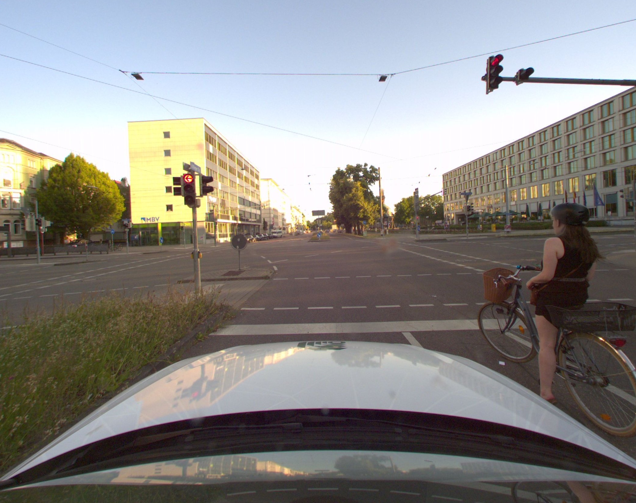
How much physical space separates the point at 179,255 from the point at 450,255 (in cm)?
2065

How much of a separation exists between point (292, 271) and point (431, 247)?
12533 mm

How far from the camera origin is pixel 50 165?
51.5 meters

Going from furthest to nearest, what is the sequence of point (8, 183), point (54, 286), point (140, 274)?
point (8, 183) > point (140, 274) > point (54, 286)

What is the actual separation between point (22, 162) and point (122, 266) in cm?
4864

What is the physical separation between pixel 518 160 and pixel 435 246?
7531 centimetres

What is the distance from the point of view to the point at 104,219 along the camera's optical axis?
49.3m

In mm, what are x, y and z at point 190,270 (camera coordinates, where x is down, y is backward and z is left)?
(842, -13827, 5930)

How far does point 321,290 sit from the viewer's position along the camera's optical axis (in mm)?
7848

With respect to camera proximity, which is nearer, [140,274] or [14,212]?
[140,274]

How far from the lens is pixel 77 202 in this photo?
43925mm

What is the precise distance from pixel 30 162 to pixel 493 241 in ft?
223

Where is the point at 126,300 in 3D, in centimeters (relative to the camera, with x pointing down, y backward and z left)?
(82, -515, 329)

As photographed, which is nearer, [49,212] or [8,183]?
[49,212]

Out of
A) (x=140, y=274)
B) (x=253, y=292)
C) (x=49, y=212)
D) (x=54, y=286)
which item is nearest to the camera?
(x=253, y=292)

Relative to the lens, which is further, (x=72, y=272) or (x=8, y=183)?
(x=8, y=183)

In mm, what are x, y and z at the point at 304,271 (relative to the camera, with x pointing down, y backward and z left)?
(757, -11515, 485)

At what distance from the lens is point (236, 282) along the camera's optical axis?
31.5ft

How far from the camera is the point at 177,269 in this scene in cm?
1433

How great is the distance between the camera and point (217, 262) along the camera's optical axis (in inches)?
652

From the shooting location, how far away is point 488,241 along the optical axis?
75.9 ft

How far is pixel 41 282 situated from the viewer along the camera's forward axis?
1291cm

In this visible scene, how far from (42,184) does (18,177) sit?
315 cm
